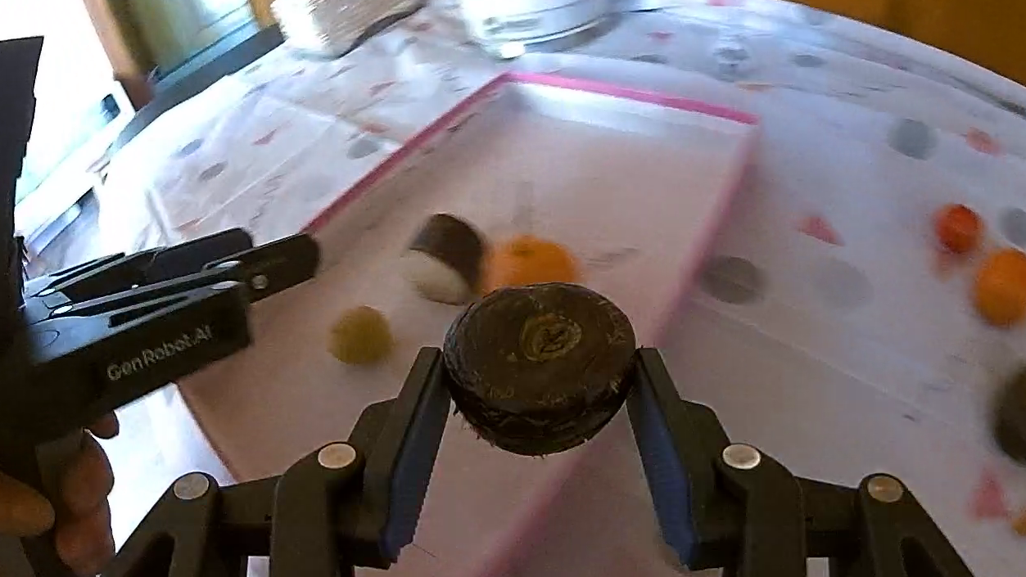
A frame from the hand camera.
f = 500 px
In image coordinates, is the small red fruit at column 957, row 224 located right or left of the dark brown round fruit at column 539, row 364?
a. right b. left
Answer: a
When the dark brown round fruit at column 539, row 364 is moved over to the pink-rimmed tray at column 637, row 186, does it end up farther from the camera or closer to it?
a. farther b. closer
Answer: a
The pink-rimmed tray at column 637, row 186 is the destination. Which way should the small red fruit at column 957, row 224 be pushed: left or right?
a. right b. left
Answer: b
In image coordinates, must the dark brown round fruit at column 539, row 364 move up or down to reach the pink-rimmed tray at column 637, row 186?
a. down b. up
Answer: b
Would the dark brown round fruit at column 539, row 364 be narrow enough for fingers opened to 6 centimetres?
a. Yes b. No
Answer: a
